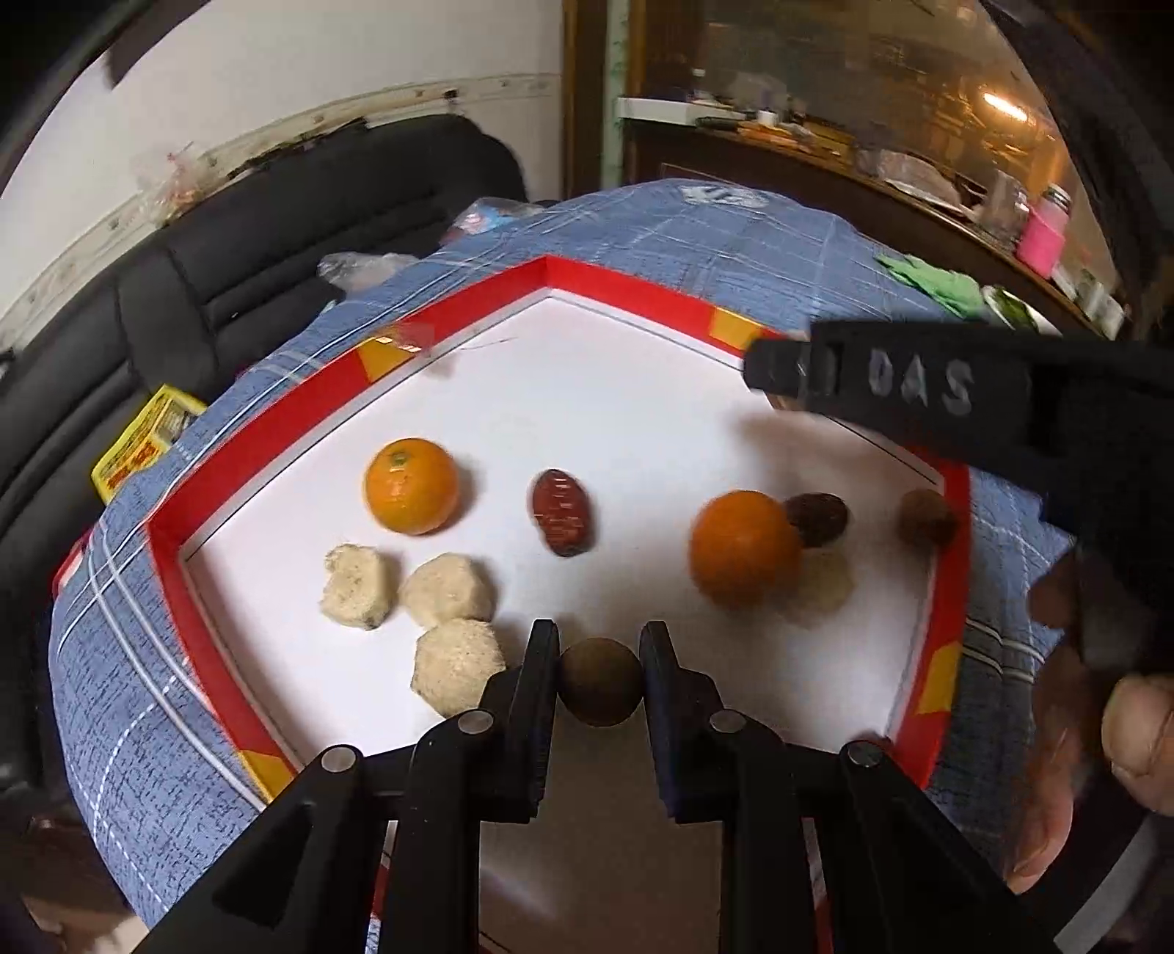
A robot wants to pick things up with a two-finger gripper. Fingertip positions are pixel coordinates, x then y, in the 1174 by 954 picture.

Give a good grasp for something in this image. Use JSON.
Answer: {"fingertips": [[688, 652], [803, 516]]}

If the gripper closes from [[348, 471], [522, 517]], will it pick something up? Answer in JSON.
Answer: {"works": true}

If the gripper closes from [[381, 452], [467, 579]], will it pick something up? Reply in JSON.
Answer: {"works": true}

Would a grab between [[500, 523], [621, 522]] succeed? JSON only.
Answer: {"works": true}

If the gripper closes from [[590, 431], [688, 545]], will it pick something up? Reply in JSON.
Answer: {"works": false, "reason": "misses"}

